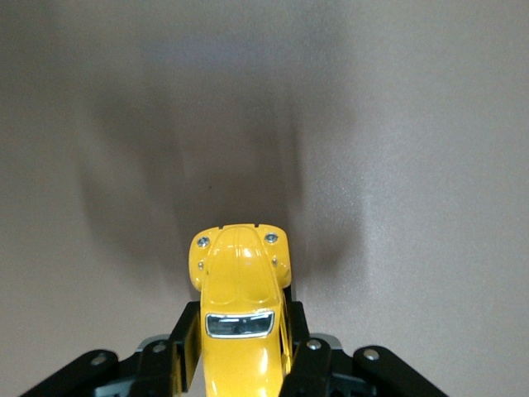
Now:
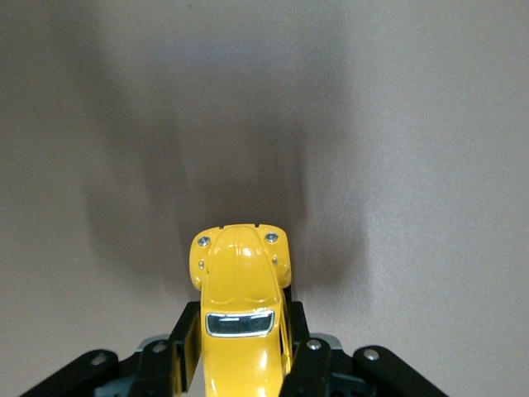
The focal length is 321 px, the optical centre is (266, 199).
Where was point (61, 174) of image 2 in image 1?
[91, 330]
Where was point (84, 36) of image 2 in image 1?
[111, 214]
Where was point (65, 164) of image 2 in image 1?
[95, 321]
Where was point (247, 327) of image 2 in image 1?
moved
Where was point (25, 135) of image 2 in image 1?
[57, 295]
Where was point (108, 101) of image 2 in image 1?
[134, 270]
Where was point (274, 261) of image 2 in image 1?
moved
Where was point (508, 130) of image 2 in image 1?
[500, 307]
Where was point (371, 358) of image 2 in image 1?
on the gripper
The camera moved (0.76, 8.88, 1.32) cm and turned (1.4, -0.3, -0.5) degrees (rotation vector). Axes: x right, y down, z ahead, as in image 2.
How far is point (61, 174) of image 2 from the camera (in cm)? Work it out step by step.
Match in image 1: (91, 330)
Lens distortion: small
Without the rotation = (91, 330) rotated by (-1.4, 0.3, 0.5) degrees = (90, 337)
Disparity in y = 337 - 174 = 163 px
Pixels from centre = 337 - 199 = 138 px
Depth = (focal length · move down - pixels from centre · move ahead) / disparity = (321 · 8.88 - 138 · 1.32) / 163 = (2850.48 - 182.16) / 163 = 2668.32 / 163 = 16.4 cm
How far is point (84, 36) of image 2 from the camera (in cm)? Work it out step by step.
Match in image 1: (111, 214)
Lens distortion: small
Without the rotation = (111, 214) rotated by (-1.4, 0.3, 0.5) degrees = (113, 220)
Disparity in y = 220 - 36 = 184 px
Pixels from centre = 220 - 199 = 21 px
Depth = (focal length · move down - pixels from centre · move ahead) / disparity = (321 · 8.88 - 21 · 1.32) / 184 = (2850.48 - 27.72) / 184 = 2822.76 / 184 = 15.3 cm
